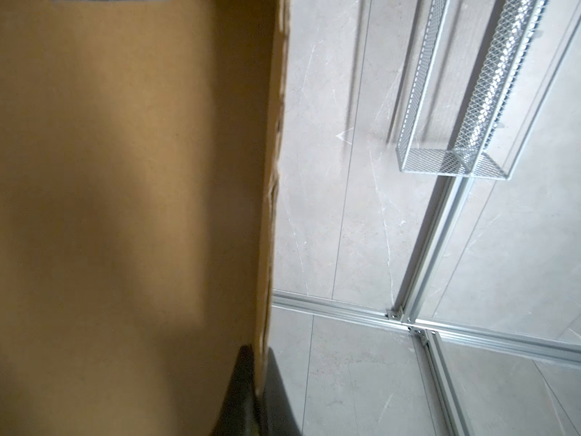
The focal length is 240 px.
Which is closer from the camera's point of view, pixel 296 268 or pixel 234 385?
pixel 234 385

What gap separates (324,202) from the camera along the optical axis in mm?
565

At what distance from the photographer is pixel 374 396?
56.5 cm

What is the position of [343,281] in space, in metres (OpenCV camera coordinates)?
(0.134, 0.160, 0.678)

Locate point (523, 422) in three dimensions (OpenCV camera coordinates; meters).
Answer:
(0.457, 0.380, 0.556)

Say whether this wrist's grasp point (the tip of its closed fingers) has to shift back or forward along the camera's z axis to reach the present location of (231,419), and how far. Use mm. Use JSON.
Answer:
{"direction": "back", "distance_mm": 35}

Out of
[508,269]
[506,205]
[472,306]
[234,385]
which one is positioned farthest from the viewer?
[472,306]

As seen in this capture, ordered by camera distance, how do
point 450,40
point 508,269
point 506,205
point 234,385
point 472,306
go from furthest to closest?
point 472,306
point 508,269
point 506,205
point 450,40
point 234,385

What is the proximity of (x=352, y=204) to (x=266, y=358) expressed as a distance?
0.504m

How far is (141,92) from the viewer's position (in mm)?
80

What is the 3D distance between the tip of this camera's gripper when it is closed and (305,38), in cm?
46.4

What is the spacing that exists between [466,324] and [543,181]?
1.216 ft

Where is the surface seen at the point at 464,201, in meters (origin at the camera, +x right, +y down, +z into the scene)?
(0.329, -0.030, 0.521)

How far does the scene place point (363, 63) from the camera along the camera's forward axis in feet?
1.400

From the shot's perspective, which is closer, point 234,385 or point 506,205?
point 234,385

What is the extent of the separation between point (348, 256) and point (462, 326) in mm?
343

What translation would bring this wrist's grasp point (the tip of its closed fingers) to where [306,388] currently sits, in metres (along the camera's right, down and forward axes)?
(0.047, 0.313, 0.471)

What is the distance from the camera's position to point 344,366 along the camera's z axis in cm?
61.1

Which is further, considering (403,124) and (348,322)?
(348,322)

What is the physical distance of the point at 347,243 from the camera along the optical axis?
0.613 meters

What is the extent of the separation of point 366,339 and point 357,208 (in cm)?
33.9

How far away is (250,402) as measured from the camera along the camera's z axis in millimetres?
65

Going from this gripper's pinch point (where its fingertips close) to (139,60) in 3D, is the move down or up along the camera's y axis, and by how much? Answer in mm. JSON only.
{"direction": "up", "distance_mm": 101}

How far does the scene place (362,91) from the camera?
0.447m

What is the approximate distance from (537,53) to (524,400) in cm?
62.3

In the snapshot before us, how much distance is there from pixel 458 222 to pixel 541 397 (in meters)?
0.399

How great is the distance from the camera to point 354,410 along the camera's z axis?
1.774ft
